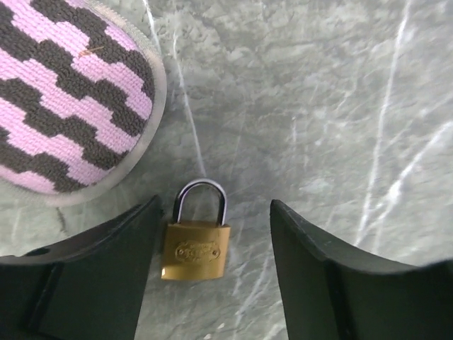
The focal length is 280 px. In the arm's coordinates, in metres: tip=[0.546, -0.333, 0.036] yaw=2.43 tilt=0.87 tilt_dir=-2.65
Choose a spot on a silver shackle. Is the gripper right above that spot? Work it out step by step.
Silver shackle: pixel (208, 182)
Spot straight below the gripper: (205, 199)
Gap right in the image ≈ 0.001 m
Gap up in the image ≈ 0.010 m
Image right, in the arm's axes = (cos(yaw), sin(yaw)) = (cos(2.43), sin(2.43)) = (-0.757, 0.653)
Image up, in the arm's axes = (-sin(yaw), cos(yaw)) = (-0.653, -0.757)
Move = gap right × image right + gap up × image up = 0.001 × (-0.757, 0.653) + 0.010 × (-0.653, -0.757) = (-0.007, -0.007) m
Target = tip + move = (0.546, -0.333) + (-0.007, -0.007) = (0.539, -0.340) m
Length of the move = √((-0.007)² + (-0.007)²) = 0.010 m
Lined up (within 0.02 m)? 0.010 < 0.02, so yes
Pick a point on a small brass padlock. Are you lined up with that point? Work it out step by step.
Small brass padlock: pixel (195, 244)
Spot straight below the gripper: (205, 199)
Gap right in the image ≈ -0.009 m
Gap up in the image ≈ -0.023 m
Image right, in the arm's axes = (cos(yaw), sin(yaw)) = (cos(2.43), sin(2.43)) = (-0.757, 0.653)
Image up, in the arm's axes = (-sin(yaw), cos(yaw)) = (-0.653, -0.757)
Move = gap right × image right + gap up × image up = -0.009 × (-0.757, 0.653) + (-0.023) × (-0.653, -0.757) = (0.022, 0.012) m
Target = tip + move = (0.546, -0.333) + (0.022, 0.012) = (0.568, -0.321) m
Length of the move = √(0.022² + 0.012²) = 0.025 m
Lined up (within 0.02 m)? 0.025 ≥ 0.02, so no
